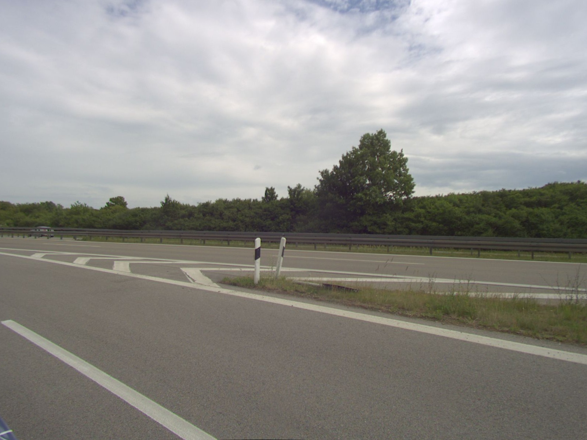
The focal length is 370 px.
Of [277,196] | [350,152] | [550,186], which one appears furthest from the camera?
[277,196]

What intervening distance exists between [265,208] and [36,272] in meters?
36.4

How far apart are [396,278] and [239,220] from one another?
37.3 m

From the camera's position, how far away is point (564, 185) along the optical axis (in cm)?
3566

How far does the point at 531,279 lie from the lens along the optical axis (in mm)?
9998

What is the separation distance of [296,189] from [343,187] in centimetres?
761

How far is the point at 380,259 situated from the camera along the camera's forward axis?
604 inches

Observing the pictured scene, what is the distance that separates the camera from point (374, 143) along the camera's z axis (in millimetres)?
40702

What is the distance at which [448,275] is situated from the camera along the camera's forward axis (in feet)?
34.1

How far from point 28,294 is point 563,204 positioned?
38.8 metres

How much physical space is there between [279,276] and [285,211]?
115 ft

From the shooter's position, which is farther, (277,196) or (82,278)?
(277,196)

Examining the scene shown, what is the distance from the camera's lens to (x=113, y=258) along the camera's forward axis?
14.3 metres

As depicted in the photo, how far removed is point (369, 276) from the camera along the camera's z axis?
10041 mm

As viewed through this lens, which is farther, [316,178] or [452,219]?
[316,178]

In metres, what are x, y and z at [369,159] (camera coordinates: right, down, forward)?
(8.07, -6.28, 39.69)

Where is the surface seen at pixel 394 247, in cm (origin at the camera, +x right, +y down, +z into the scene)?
(576, 154, 2145)

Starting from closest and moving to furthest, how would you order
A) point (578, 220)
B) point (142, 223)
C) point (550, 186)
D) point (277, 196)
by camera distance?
point (578, 220)
point (550, 186)
point (277, 196)
point (142, 223)

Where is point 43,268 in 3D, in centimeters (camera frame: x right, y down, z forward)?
(-808, 152, 1124)

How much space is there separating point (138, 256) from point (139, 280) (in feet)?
22.1

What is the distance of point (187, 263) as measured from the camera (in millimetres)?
12691

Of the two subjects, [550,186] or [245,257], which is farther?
[550,186]

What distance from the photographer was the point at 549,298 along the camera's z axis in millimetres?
7321
